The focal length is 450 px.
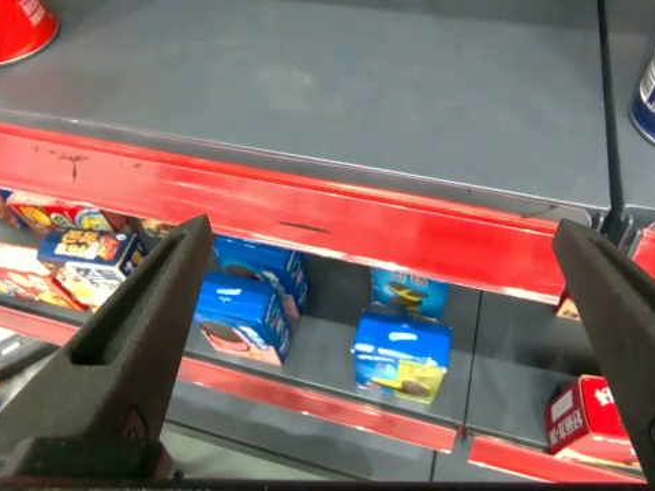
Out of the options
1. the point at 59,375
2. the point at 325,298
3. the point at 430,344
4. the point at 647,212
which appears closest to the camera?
the point at 59,375

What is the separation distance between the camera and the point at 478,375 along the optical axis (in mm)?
530

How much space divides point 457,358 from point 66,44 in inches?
19.45

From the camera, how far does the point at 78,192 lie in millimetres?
260

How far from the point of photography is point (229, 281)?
1.680 ft

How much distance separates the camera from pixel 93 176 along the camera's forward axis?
250 millimetres

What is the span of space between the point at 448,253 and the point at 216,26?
0.681ft

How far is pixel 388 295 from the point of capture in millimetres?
576

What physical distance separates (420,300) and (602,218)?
392 millimetres

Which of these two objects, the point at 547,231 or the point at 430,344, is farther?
the point at 430,344

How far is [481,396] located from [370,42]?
42.4 cm

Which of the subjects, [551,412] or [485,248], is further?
[551,412]

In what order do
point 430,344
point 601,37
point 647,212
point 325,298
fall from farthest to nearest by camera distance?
point 325,298 → point 430,344 → point 601,37 → point 647,212

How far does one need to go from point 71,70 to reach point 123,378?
265mm

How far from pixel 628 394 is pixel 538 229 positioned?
105 mm

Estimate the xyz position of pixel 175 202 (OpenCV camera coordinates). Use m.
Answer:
(-0.080, -0.023, 0.240)

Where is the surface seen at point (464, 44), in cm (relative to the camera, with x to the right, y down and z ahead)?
(7.8, -11.4, 24.7)

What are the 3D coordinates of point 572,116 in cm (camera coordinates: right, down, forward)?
(11.7, -6.2, 20.5)

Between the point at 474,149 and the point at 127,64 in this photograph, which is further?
the point at 127,64

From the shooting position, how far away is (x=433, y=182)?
19.3cm

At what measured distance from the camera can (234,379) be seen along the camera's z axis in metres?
0.568

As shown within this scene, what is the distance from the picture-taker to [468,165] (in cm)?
19.6

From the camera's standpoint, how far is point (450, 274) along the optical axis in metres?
0.204
